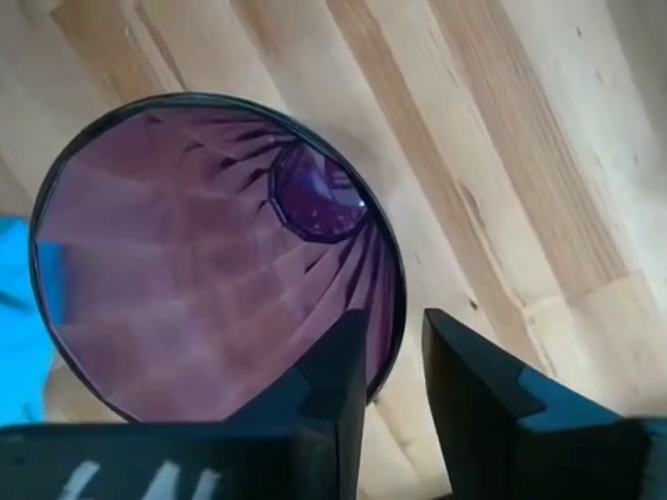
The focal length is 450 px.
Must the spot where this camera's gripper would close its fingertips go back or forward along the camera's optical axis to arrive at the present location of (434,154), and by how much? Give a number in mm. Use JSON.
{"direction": "forward", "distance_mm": 131}

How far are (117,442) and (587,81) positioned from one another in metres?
0.252

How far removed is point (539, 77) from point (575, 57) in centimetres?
1.9

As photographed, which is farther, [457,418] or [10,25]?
[10,25]

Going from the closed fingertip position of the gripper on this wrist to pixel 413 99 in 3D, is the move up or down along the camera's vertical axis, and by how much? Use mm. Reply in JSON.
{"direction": "up", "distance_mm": 98}

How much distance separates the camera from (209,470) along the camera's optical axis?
35 millimetres

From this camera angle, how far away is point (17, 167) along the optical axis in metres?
0.281

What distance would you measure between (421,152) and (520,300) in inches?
4.08

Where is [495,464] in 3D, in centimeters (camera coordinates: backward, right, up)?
(-6.4, 2.4, -3.2)

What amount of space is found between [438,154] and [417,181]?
0.018 metres

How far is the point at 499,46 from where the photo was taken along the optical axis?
8.61 inches

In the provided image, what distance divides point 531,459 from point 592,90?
0.222m

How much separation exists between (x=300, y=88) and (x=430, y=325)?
0.595 ft

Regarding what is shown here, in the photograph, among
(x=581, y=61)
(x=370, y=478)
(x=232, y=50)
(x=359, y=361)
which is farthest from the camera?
(x=370, y=478)

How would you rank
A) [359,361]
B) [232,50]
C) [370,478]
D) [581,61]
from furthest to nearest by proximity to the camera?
[370,478]
[232,50]
[581,61]
[359,361]

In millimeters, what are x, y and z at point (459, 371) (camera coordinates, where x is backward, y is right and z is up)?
(-77, 22, -21)

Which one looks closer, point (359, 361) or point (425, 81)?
point (359, 361)

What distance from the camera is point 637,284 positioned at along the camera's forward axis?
24.2cm

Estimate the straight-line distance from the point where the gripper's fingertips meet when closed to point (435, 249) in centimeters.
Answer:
15.3

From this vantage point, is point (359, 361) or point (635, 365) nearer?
point (359, 361)

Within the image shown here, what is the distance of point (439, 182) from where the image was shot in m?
0.243

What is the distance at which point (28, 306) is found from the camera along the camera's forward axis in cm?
28.4

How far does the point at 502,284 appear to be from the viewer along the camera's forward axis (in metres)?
0.254

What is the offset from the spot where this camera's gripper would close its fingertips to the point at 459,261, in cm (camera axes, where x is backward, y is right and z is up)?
(-14.6, 5.6, 1.2)

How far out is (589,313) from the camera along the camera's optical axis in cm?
25.1

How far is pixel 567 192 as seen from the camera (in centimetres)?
23.4

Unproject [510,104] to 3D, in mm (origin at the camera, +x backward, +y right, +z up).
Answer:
(-226, 91, 75)
